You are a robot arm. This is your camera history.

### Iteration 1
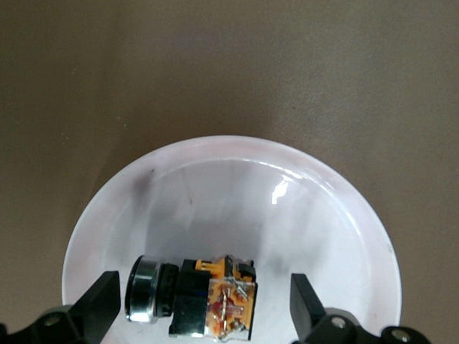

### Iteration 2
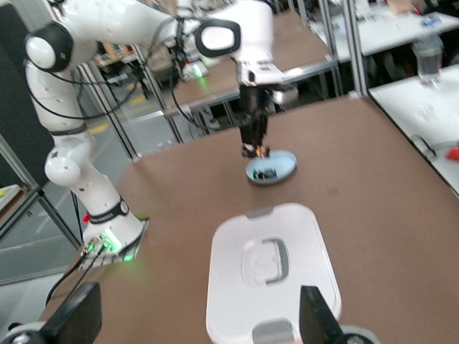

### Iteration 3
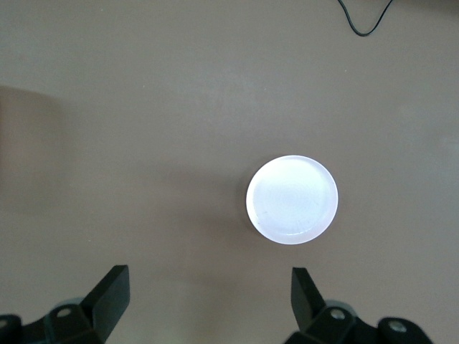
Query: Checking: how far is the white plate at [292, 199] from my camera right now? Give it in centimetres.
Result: 57.1 cm
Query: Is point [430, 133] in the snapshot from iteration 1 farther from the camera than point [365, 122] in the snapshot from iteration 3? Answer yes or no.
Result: no
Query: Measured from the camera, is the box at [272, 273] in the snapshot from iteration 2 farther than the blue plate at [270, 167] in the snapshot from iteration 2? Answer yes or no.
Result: no
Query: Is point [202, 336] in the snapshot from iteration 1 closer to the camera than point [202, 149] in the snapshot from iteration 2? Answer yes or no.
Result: yes
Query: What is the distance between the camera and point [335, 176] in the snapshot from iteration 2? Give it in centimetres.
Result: 111.0 cm
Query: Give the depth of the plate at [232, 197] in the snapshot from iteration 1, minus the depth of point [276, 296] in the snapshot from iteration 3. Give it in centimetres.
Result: -44.5 cm
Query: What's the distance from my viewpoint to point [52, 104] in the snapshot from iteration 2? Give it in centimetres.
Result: 84.9 cm
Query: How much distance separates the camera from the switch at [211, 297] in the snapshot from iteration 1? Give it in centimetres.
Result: 14.7 cm
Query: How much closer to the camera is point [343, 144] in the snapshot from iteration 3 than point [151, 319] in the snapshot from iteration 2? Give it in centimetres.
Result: 28.9 cm
